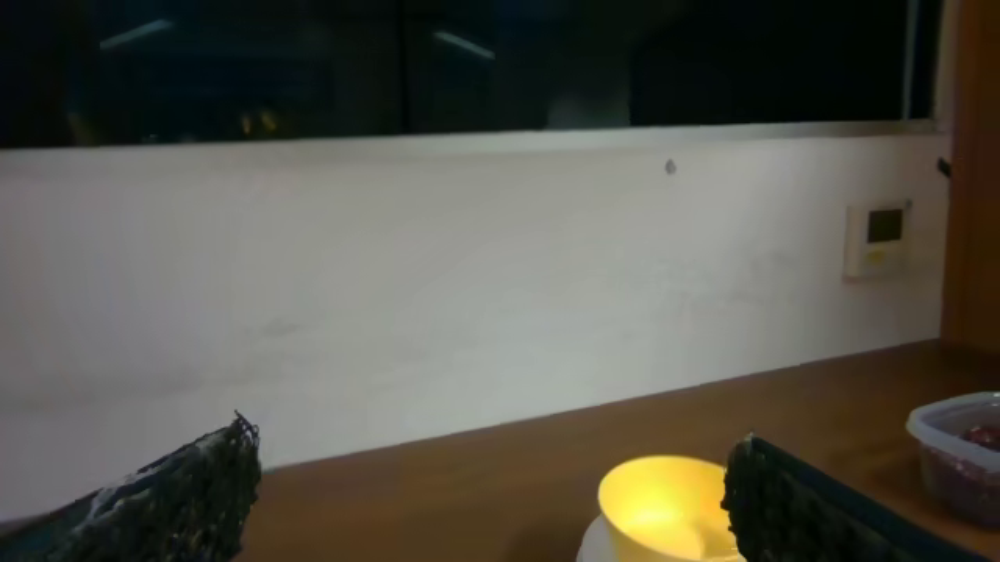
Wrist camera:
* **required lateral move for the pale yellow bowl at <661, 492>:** right
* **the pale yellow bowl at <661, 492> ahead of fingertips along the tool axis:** 22.4 cm
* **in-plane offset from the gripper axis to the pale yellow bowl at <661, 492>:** right by 13.2 cm; down by 26.4 cm
